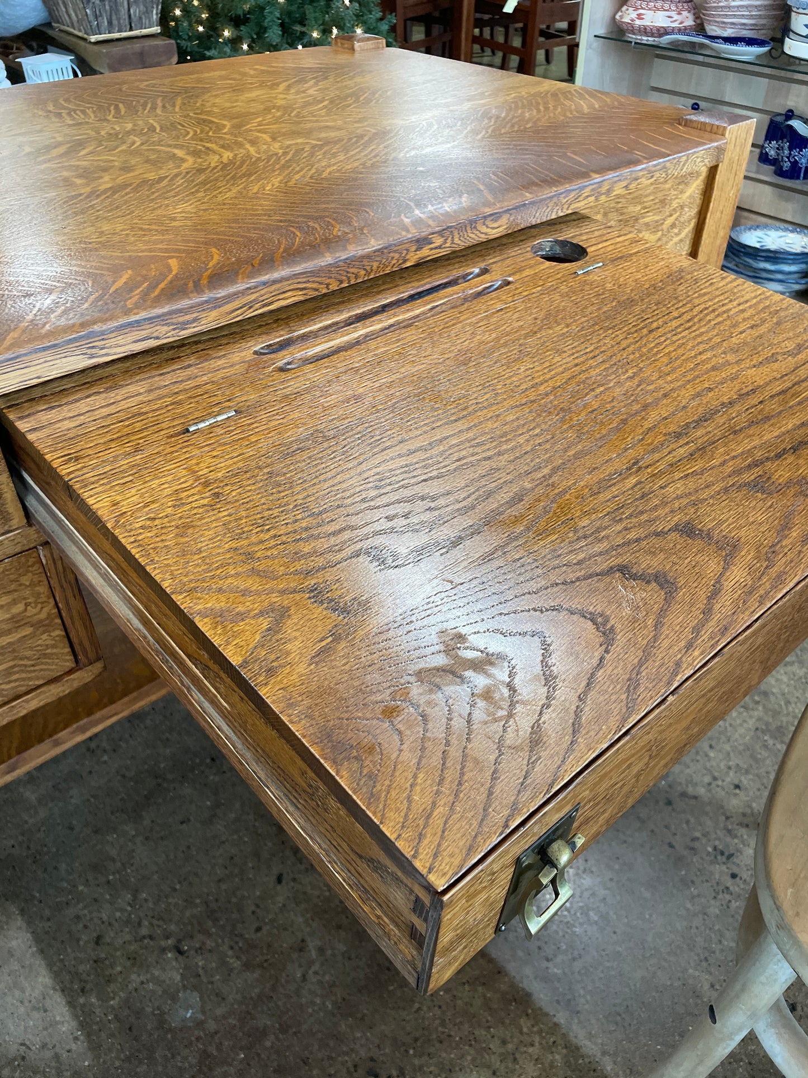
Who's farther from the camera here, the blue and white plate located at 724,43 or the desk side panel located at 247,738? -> The blue and white plate.
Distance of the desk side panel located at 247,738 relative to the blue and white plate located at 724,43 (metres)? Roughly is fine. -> Approximately 2.2 m.
